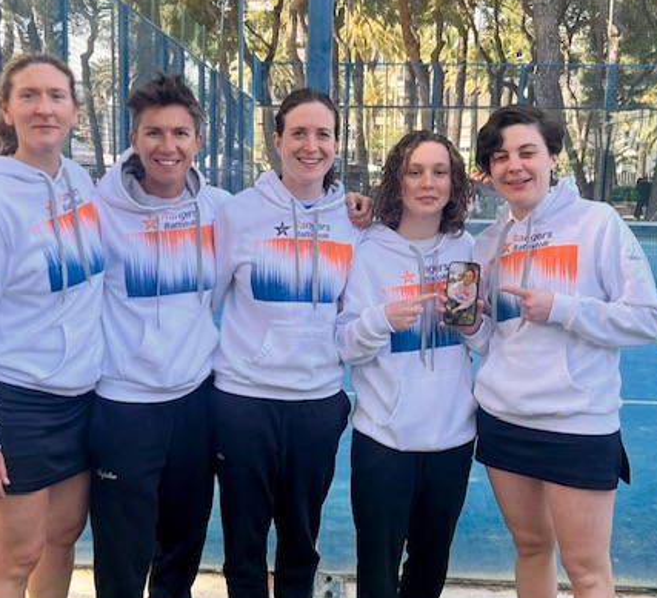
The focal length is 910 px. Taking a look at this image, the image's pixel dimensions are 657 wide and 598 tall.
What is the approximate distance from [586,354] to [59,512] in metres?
1.56

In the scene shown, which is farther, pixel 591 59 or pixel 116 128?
pixel 591 59

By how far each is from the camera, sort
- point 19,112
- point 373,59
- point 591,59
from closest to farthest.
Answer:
point 19,112
point 591,59
point 373,59

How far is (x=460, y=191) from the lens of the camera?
269 cm

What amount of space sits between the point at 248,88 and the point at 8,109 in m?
21.6

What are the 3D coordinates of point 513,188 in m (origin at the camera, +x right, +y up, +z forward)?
(0.52, 0.31, 2.60)

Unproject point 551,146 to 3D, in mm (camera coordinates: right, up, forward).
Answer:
(630, 429, 2630)

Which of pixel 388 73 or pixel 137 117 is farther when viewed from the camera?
pixel 388 73

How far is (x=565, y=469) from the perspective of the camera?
2.48 metres

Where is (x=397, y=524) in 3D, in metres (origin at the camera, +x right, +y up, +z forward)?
(0.20, -0.66, 2.63)

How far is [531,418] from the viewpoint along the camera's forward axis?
8.26ft

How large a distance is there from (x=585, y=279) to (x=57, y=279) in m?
1.41

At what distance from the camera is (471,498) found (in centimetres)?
454

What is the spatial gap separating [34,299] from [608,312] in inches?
59.1

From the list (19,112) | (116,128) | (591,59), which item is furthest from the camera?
(591,59)

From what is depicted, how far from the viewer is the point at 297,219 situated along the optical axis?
2668 millimetres

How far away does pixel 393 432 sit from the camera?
2.57 meters

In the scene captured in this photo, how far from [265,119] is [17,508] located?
17.4m

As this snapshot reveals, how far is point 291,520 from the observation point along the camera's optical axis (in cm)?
270

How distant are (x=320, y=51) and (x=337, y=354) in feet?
4.94

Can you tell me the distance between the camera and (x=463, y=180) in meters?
2.69

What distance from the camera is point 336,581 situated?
3.53 m

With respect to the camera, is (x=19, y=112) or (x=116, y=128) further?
(x=116, y=128)
